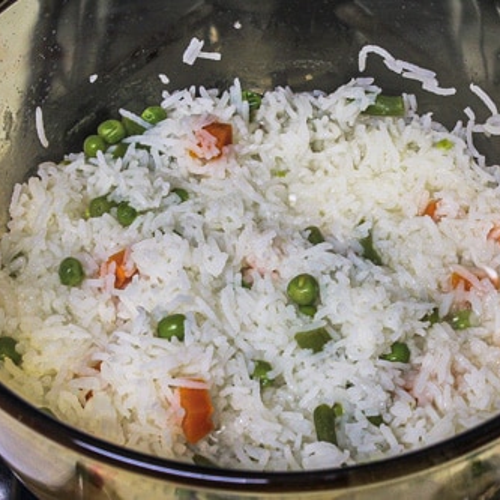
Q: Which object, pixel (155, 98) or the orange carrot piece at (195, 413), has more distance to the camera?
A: Pixel (155, 98).
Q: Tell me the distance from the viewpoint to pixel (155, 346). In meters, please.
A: 0.576 m.
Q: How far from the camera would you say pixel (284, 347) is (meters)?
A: 0.584 m.
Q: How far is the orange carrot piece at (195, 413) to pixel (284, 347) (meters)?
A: 0.043 m.
